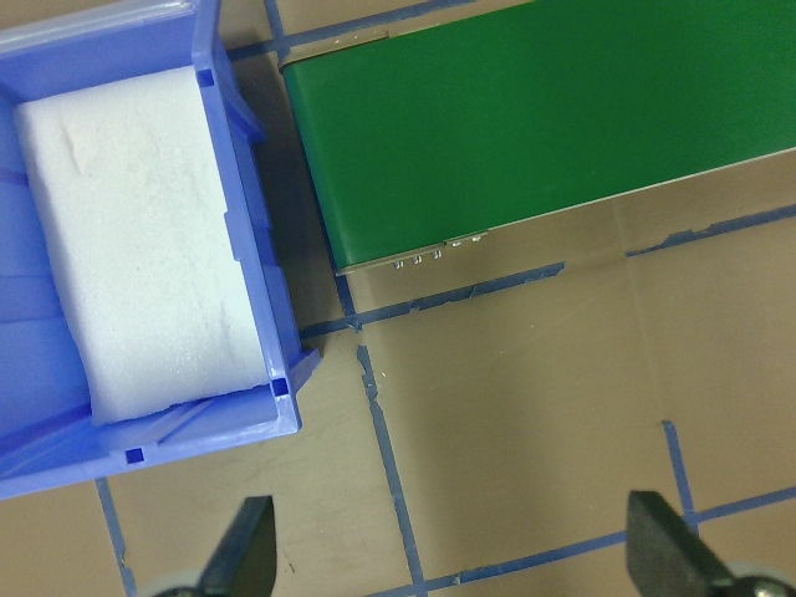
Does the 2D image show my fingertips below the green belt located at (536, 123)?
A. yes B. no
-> A. yes
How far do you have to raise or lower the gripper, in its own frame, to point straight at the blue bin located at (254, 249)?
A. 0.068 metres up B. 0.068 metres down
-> A. 0.068 metres up
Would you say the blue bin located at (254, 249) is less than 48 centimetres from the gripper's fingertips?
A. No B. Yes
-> B. Yes
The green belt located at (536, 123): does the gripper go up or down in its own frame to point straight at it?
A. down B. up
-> B. up
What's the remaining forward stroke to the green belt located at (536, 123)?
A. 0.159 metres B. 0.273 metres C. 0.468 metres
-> B. 0.273 metres
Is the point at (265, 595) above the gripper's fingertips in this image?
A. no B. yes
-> A. no
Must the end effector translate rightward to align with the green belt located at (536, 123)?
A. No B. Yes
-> B. Yes
